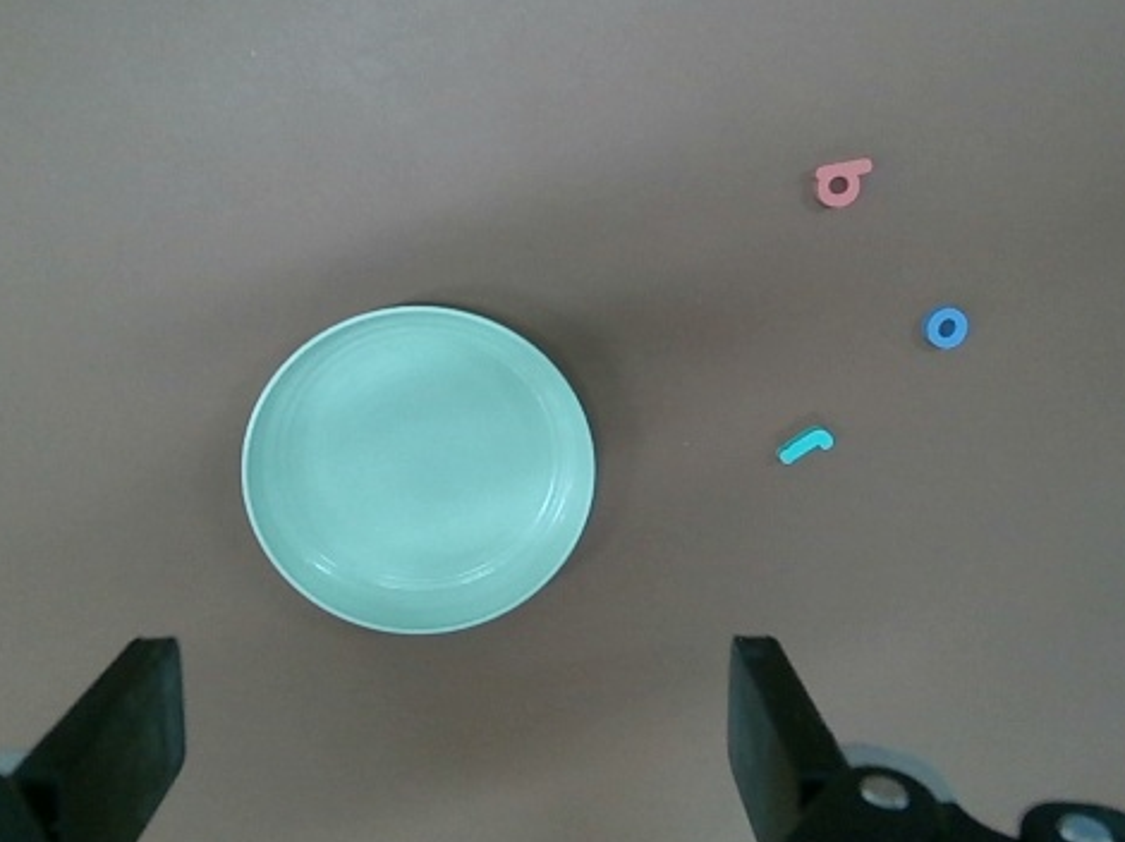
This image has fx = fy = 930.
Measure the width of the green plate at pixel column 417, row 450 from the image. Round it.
about 20 centimeters
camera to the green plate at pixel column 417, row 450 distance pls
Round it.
about 54 centimeters
